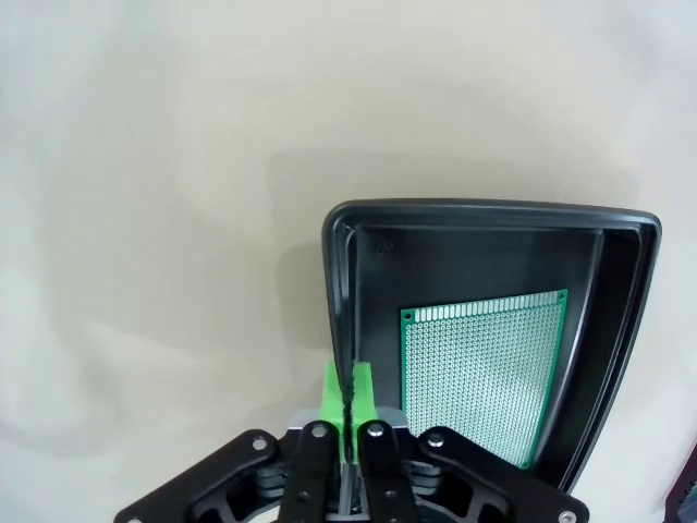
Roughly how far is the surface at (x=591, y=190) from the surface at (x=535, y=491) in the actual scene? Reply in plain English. That's roughly 5.1 in.
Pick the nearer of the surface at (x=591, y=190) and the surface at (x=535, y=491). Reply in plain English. It's the surface at (x=535, y=491).
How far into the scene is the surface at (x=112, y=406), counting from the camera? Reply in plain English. Around 6.9 in.
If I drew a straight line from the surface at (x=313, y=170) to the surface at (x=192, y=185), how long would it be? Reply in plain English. approx 1.9 in
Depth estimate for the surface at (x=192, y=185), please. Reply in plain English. I'd estimate 5.5 in.
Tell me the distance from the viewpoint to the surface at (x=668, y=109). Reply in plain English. The surface at (x=668, y=109) sits about 5.3 in away.
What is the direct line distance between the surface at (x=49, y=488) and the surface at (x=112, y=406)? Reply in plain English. Just about 5.8 in.
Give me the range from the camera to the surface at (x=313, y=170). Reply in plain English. It's 5.6 in away.
